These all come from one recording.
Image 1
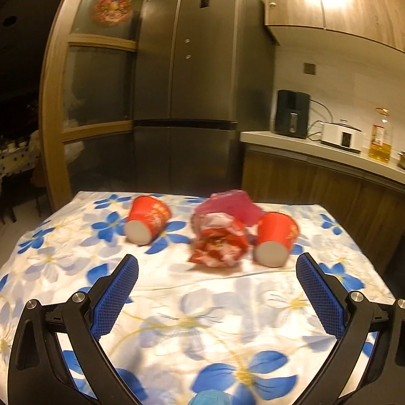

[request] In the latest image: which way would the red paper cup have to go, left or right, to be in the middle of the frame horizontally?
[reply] left
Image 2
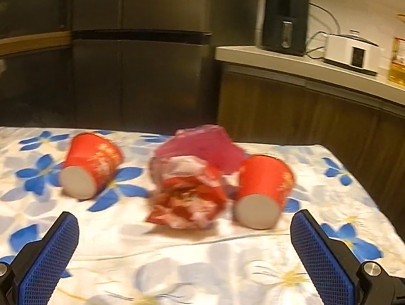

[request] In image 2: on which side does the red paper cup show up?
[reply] right
